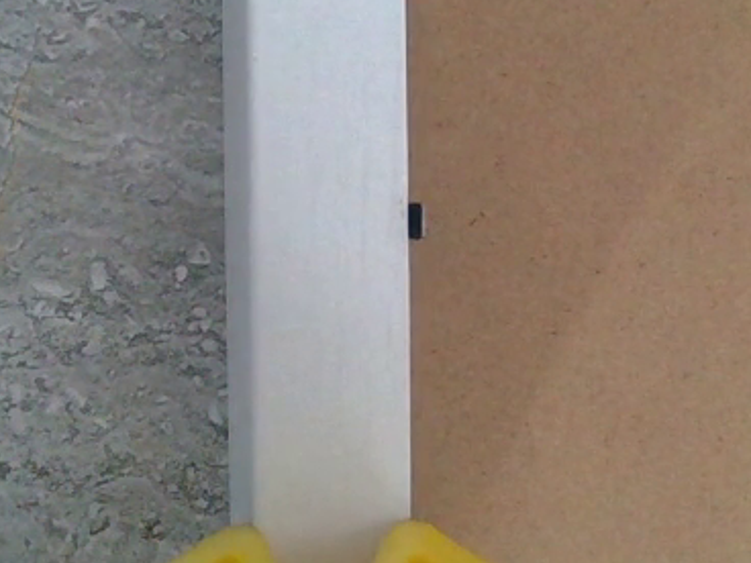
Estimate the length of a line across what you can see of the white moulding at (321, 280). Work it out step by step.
Real size ≈ 2.0 cm
Edge pixels: (229, 282), (406, 279)
Size in pixels = sqrt((406 - 229)^2 + (282 - 279)^2) = 177 px
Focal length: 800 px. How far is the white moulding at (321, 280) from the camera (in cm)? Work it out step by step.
Depth = focal length * real size / size in pixels = 800 * 2.0 / 177 = 9.0 cm
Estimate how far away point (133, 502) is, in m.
0.109
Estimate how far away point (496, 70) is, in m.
0.119
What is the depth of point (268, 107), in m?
0.086
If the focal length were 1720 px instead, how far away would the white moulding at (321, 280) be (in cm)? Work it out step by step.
Depth = focal length * real size / size in pixels = 1720 * 2.0 / 177 = 19.4 cm
